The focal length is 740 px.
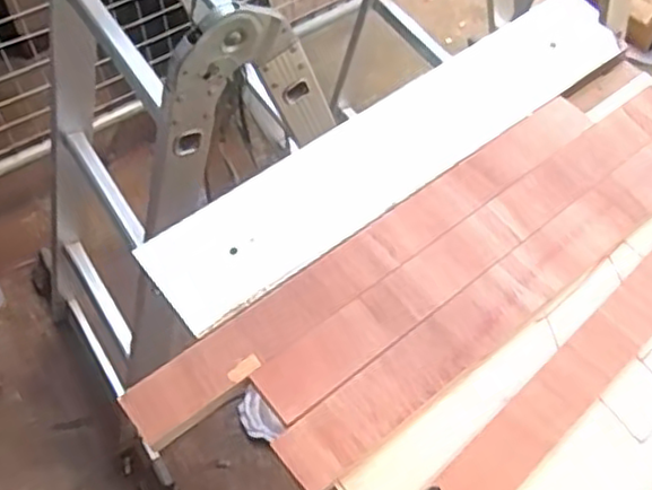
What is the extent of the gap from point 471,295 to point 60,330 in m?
1.200

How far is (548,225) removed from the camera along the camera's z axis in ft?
2.304

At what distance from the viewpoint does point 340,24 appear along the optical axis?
77.05 inches

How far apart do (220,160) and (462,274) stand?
60.4cm

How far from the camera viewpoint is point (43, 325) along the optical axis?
1.636 metres

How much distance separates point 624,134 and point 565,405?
30.8cm

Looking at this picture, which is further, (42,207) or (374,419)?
(42,207)

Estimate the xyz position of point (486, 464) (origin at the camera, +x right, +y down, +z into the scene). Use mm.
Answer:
(127, 173, 591)

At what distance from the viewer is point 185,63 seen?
0.812 meters

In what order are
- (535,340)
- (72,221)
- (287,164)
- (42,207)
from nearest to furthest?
(535,340), (287,164), (72,221), (42,207)

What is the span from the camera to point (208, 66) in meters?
0.829

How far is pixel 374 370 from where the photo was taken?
24.79 inches

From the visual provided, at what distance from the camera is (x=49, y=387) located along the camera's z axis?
154.8cm

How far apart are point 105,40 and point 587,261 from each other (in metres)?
0.785

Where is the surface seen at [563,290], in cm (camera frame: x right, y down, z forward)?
(21.7, 4.2, 67.3)

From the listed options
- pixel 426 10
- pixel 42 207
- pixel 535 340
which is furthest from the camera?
pixel 426 10

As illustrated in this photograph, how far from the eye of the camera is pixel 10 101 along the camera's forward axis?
5.082ft

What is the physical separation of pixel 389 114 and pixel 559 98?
19.2 centimetres

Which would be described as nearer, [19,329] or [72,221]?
[72,221]

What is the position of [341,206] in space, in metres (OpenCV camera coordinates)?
(0.015, -0.038, 0.715)

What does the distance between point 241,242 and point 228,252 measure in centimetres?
1.5

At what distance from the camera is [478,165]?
29.11 inches

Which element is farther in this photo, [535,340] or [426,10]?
[426,10]
